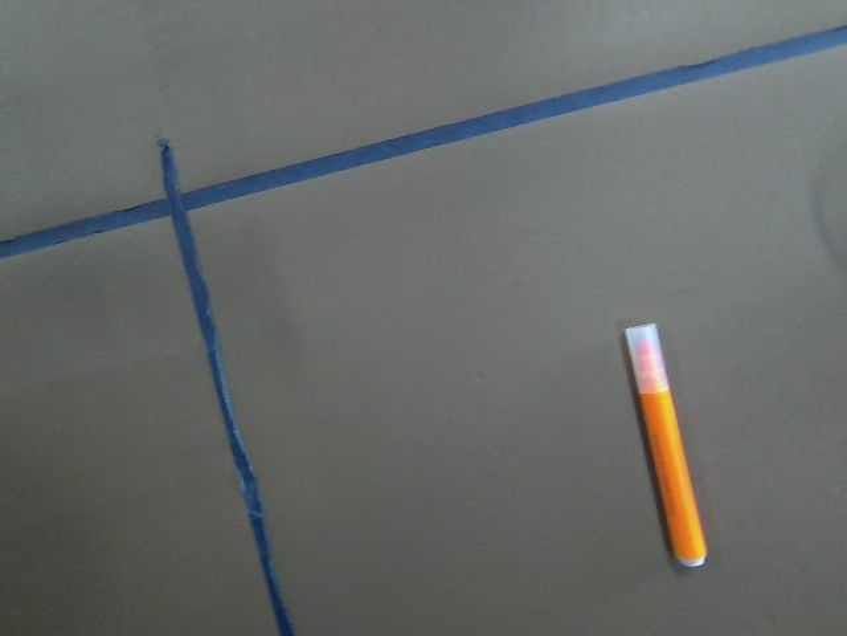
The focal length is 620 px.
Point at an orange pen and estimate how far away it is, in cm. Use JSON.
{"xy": [667, 457], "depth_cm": 33.1}
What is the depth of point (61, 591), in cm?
35.4
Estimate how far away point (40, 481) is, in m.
0.353
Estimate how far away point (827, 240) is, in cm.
33.4
